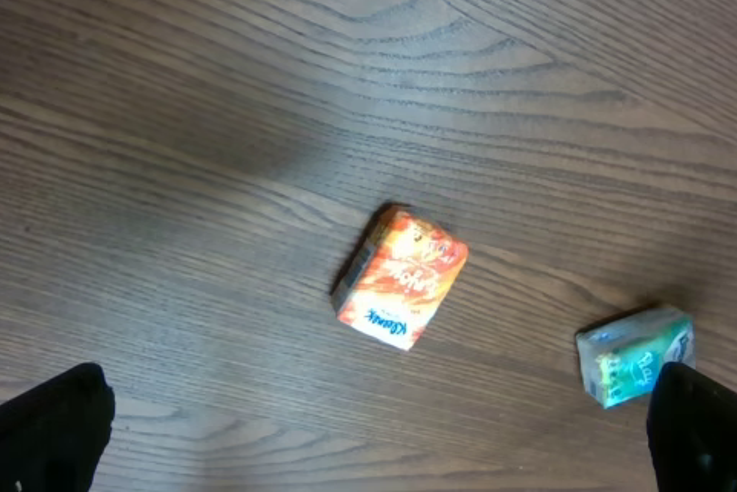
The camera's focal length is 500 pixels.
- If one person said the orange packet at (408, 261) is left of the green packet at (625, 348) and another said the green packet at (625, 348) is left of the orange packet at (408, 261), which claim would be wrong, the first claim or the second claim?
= the second claim
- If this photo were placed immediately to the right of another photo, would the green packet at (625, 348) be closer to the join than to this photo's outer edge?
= no
